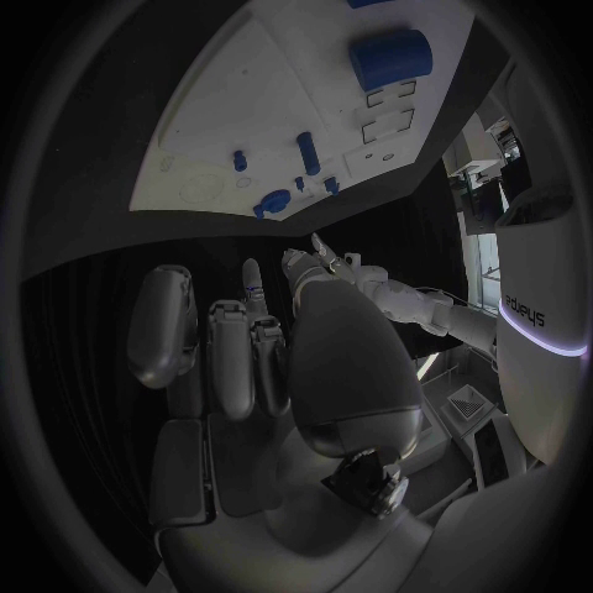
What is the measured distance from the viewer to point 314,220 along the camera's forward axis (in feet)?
2.09

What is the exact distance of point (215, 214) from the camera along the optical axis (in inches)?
11.45

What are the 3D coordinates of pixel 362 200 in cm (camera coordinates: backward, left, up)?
(-53.7, -25.5, 27.5)

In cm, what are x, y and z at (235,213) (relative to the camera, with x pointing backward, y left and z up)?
(-31.3, 11.7, 13.5)

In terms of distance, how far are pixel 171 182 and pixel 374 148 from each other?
0.30 meters

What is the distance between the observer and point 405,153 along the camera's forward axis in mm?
237

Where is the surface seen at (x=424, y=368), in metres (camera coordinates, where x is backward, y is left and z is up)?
(-1.369, -1.398, -0.625)

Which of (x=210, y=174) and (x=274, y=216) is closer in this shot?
(x=210, y=174)

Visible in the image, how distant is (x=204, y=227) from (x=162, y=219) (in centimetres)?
11.9

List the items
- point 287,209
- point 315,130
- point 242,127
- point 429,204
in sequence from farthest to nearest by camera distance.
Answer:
point 429,204 > point 287,209 > point 315,130 > point 242,127

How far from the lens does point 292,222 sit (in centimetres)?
57.2

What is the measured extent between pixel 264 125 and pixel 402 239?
117.6 centimetres

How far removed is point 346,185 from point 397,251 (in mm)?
871

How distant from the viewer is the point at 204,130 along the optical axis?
0.10m

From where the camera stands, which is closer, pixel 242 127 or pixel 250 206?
pixel 242 127

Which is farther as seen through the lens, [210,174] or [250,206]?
[250,206]

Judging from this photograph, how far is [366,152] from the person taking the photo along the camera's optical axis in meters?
0.22

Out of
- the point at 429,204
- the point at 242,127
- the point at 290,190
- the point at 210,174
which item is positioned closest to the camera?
the point at 242,127

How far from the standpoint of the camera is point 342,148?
8.25 inches

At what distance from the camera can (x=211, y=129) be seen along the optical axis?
0.10 metres

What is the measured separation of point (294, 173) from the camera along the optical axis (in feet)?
0.82

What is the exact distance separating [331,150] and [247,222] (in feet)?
0.89

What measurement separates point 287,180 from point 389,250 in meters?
0.99
